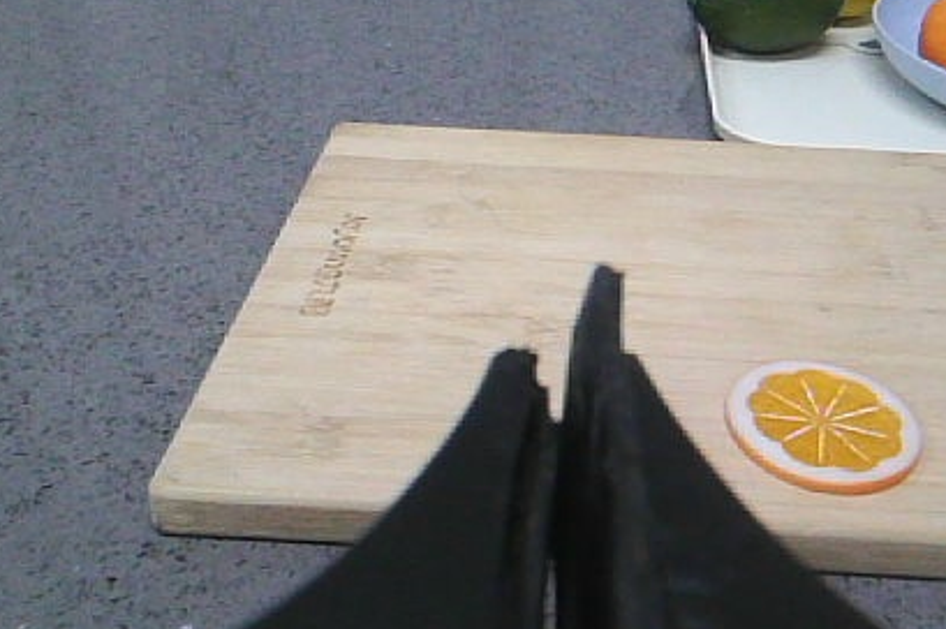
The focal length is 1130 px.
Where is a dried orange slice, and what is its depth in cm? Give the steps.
Pixel: (819, 424)
Endpoints: (729, 397), (918, 460)
Span in pixels = √((918 - 729)² + (460 - 397)²) = 199 px
Actual span ≈ 5.8 cm
Depth = focal length × actual span / span in pixels = 1130 × 5.8 / 199 = 32.9 cm
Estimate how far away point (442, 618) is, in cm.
6.9
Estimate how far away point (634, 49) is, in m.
0.665
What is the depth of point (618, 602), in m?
0.080
